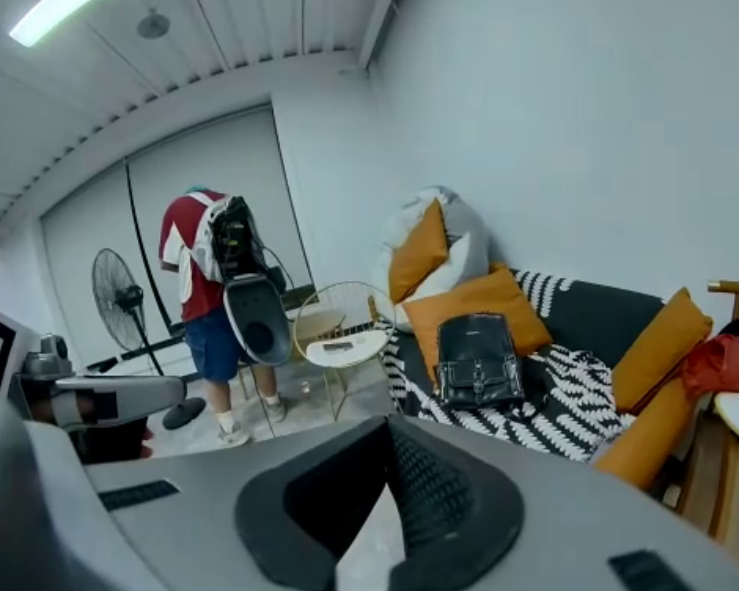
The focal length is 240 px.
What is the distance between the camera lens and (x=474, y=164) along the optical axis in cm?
112.3

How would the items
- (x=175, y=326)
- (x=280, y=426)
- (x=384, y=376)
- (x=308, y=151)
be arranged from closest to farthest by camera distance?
(x=280, y=426) < (x=384, y=376) < (x=308, y=151) < (x=175, y=326)

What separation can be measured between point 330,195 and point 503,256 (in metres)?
1.599

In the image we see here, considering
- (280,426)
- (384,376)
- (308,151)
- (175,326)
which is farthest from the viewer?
(175,326)

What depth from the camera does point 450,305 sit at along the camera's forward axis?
88.3cm

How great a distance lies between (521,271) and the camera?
1010 mm

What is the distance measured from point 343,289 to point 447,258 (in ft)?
4.660

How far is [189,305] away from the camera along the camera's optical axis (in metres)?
1.034

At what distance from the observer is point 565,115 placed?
56.3 cm

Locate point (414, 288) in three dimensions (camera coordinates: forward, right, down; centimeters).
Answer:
(119.4, 22.9, -3.6)

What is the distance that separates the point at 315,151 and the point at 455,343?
82.59 inches

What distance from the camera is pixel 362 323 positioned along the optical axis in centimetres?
235.6

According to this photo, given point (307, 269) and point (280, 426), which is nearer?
point (280, 426)

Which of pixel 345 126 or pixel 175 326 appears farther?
pixel 175 326

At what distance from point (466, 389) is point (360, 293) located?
1.721 meters

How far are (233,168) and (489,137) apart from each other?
86.90 inches

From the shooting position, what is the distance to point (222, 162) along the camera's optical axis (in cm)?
195.5

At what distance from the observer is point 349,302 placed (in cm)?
230.6

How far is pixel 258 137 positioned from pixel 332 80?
91.4 cm

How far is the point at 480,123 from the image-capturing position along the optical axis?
977 millimetres

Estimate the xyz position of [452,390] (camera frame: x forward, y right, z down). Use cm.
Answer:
(64.9, 24.2, 28.4)

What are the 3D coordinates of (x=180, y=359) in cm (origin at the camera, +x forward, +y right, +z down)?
(220.0, -208.1, 68.5)

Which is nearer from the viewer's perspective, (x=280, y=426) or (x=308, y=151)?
(x=280, y=426)
